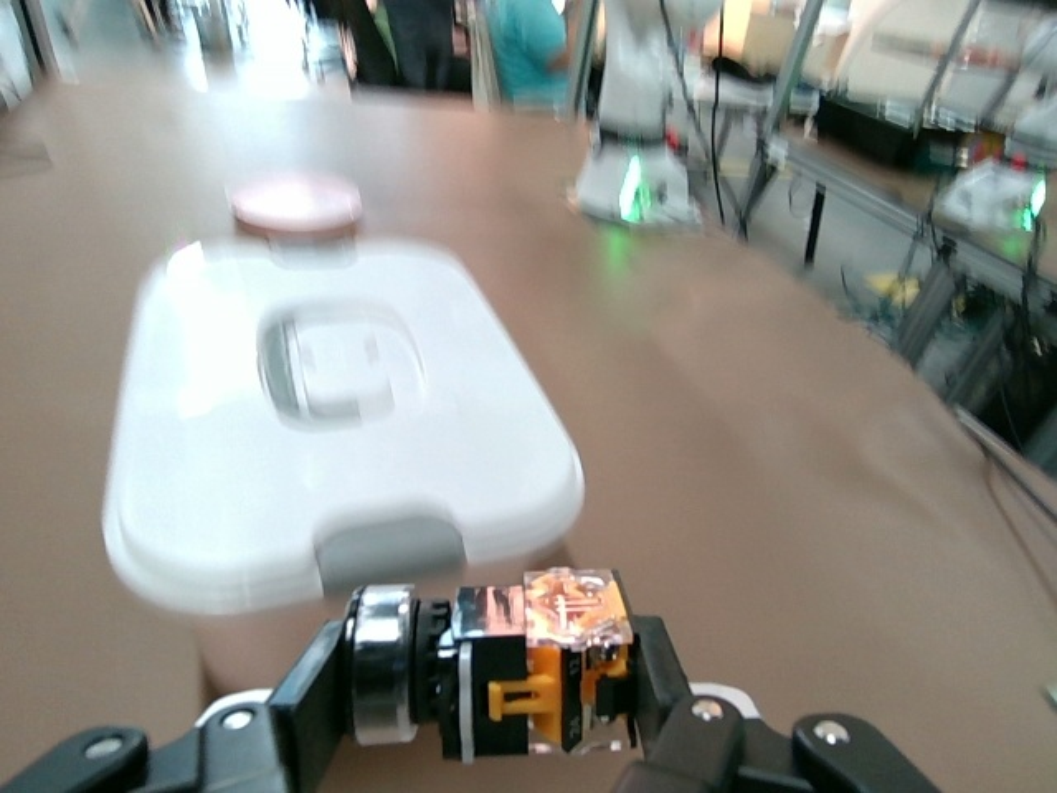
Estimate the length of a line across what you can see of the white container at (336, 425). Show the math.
Real size ≈ 26.9 cm
Opposite edges: (104, 526), (504, 332)
Size in pixels = sqrt((504 - 104)^2 + (526 - 332)^2) = 445 px
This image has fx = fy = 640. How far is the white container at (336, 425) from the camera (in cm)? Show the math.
Depth = focal length * real size / size in pixels = 640 * 26.9 / 445 = 38.7 cm
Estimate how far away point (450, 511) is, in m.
0.32
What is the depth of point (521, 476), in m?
0.35
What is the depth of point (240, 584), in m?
0.27
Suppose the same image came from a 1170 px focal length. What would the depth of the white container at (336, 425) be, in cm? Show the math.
Depth = focal length * real size / size in pixels = 1170 * 26.9 / 445 = 70.7 cm
